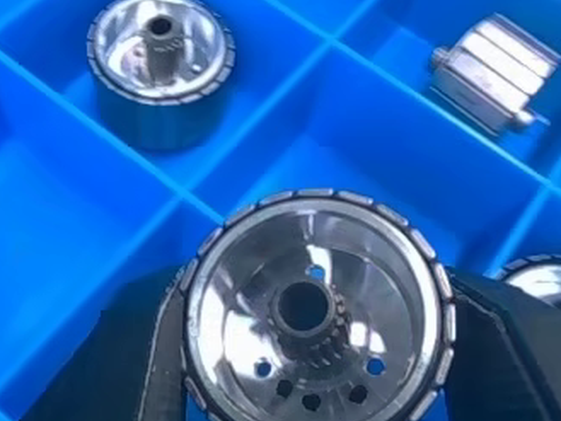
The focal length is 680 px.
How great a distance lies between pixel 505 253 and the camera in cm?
13.2

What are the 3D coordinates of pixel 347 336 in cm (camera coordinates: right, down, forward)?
(0.9, 1.8, 9.5)

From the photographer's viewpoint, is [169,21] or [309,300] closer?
[309,300]

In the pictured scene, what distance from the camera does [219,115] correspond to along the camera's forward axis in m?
0.163

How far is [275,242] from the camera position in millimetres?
100

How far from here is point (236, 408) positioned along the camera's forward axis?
93 mm

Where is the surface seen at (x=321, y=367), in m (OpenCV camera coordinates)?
(0.006, 0.023, 0.095)

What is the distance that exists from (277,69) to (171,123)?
0.096 feet

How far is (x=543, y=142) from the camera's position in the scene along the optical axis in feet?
0.571

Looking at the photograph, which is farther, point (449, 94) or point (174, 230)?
point (449, 94)

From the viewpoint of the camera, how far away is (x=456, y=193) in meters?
0.154

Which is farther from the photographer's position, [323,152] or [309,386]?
[323,152]

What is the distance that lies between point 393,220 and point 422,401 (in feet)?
0.084

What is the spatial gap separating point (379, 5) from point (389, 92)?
0.088 feet

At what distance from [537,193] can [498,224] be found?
13 millimetres

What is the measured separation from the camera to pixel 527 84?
0.152 meters

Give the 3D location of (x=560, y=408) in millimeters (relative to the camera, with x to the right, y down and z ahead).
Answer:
(28, 20, 68)

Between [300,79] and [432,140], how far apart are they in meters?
0.032

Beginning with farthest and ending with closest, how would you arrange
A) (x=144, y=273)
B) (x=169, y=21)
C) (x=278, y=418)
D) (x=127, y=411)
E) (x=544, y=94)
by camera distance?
(x=544, y=94), (x=169, y=21), (x=144, y=273), (x=278, y=418), (x=127, y=411)

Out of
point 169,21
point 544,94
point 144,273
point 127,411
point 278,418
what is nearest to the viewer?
point 127,411

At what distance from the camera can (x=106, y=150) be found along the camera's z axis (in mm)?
132

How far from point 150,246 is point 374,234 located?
0.150 feet

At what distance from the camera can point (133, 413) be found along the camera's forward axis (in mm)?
67
